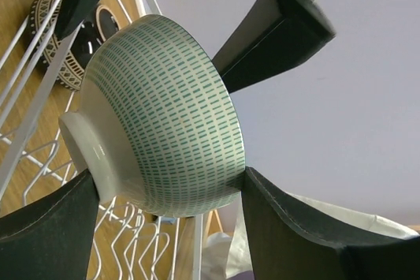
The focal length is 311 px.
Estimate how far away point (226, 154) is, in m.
0.129
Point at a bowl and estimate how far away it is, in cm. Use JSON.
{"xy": [166, 117], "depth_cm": 12.5}
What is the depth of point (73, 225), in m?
0.107
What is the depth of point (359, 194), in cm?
67.5
